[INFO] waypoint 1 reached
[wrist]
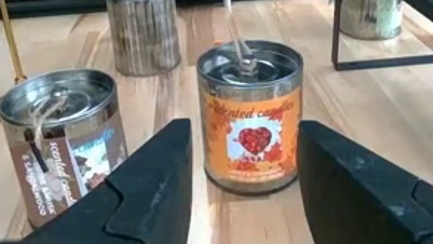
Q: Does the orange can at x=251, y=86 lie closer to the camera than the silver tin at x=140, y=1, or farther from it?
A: closer
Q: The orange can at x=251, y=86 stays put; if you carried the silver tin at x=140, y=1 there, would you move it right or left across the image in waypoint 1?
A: right
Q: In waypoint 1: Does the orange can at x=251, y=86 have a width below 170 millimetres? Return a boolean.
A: True
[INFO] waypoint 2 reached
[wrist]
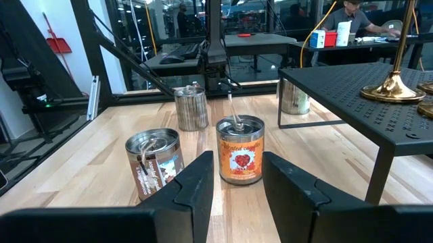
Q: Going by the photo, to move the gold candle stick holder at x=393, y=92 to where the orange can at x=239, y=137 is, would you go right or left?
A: left
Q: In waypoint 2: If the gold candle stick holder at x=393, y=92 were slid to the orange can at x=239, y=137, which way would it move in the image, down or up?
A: down
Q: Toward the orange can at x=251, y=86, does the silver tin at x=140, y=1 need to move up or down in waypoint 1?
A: down
